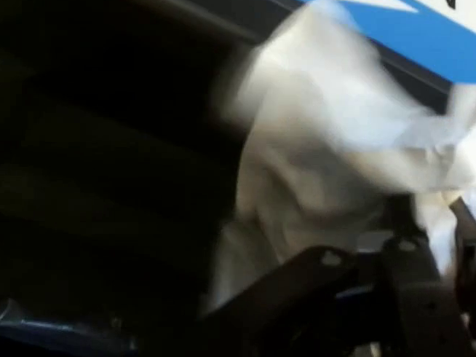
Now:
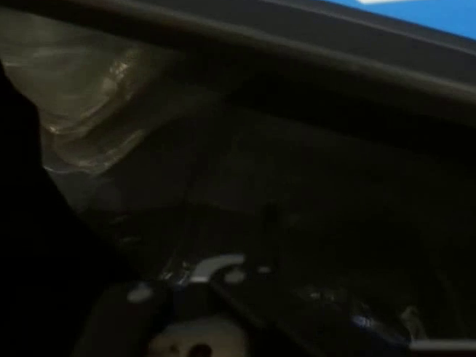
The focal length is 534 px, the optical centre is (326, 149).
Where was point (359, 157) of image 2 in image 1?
[183, 171]
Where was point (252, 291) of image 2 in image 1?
on the gripper
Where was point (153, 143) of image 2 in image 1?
out of view
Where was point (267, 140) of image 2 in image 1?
[76, 138]
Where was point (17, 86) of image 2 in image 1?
out of view
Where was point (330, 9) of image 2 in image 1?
out of view
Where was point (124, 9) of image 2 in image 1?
out of view
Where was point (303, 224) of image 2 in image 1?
[110, 240]
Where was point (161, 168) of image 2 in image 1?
out of view
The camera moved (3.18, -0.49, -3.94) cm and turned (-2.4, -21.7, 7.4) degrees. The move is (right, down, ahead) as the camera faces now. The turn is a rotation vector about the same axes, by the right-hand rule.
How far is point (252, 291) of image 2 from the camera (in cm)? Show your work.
Same point in image 1: it moves with the camera, so can't triangulate
Depth by eye ≈ 10.9 cm
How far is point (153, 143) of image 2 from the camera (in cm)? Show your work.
Same point in image 1: out of view, so can't triangulate
Depth by eye ≈ 38.8 cm
